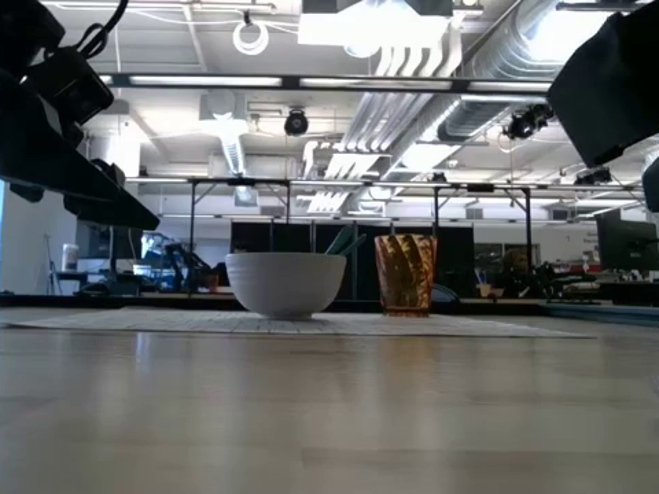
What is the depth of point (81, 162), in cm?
29.3
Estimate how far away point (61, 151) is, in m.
0.293
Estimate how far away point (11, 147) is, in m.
0.285
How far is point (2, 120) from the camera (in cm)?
27.8
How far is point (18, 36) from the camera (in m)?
0.359
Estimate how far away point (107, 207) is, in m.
0.388
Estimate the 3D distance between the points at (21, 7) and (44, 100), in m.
0.125
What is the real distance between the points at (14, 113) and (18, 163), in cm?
3.1
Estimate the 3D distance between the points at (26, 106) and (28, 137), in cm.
2.2
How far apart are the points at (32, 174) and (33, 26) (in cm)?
15.9
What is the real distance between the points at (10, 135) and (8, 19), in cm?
13.6
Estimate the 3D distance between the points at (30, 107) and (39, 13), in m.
0.134
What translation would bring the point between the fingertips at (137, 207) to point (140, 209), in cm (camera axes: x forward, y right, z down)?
4.3, -1.0, -0.3
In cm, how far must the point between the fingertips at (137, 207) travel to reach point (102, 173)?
4.8
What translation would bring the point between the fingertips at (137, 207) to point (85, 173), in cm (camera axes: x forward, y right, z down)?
-4.5, -2.1, -1.9
